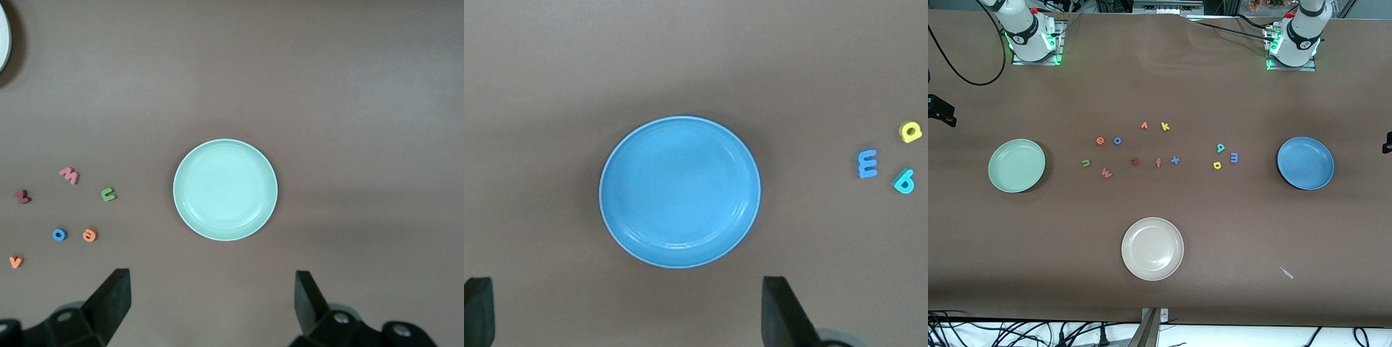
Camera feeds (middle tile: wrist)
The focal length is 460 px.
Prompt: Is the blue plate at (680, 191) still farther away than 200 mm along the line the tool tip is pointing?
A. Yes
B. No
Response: A. Yes

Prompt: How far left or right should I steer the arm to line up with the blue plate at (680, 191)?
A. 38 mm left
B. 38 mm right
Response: B. 38 mm right

